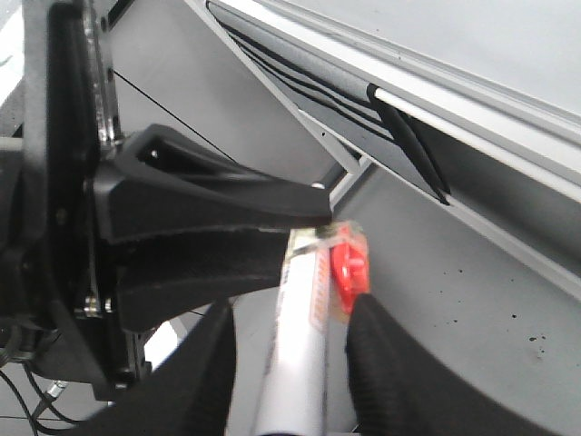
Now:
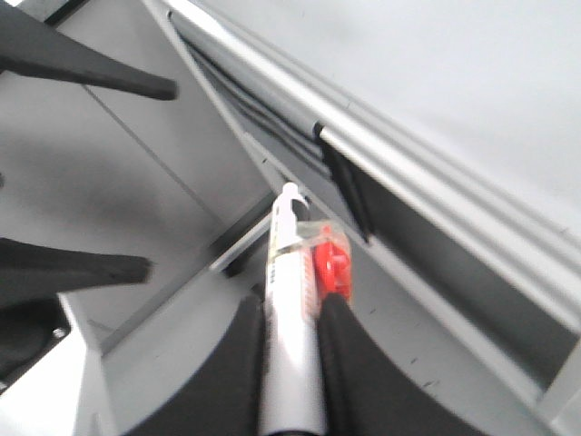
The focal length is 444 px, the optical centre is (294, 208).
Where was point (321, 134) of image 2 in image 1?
[377, 95]
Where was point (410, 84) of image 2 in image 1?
[467, 21]
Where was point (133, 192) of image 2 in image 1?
hidden
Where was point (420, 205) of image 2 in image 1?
[499, 156]
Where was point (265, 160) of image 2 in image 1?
[324, 133]
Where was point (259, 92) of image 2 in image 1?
[304, 64]
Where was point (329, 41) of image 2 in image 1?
out of view
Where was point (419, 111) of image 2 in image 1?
[483, 50]
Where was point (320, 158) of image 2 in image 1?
[378, 121]
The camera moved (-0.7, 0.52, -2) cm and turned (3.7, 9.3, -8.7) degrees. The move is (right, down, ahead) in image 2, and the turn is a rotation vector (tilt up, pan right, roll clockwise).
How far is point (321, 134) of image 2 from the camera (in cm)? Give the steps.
Same point in image 1: (377, 95)
Lens distortion: small
With the camera's turn undone = (377, 95) rotated by (-3.7, -9.3, 8.7) degrees = (317, 135)
Parallax in x = 317 − 321 = -4 px, too small to triangulate
Depth by eye ≈ 50.4 cm
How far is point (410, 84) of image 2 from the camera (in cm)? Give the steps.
Same point in image 1: (467, 21)
Lens distortion: small
With the camera's turn undone = (467, 21) rotated by (-3.7, -9.3, 8.7) degrees = (407, 83)
Parallax in x = 407 − 410 = -3 px, too small to triangulate
Depth by eye ≈ 25.8 cm
